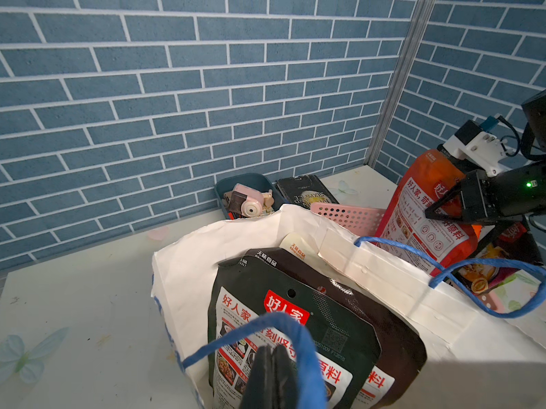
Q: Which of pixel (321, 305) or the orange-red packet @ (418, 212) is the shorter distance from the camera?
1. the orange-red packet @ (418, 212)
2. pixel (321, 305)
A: 2.
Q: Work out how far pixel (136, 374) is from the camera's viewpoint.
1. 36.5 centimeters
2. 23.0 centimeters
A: 1.
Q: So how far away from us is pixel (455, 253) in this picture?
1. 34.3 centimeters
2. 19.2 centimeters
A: 1.
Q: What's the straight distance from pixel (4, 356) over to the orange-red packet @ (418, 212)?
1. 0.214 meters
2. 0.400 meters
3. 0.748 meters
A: 3.
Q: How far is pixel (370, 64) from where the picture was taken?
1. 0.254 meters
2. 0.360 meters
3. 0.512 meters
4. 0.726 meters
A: 4.
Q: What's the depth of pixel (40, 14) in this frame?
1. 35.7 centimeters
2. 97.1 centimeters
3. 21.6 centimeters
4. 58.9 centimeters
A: 1.
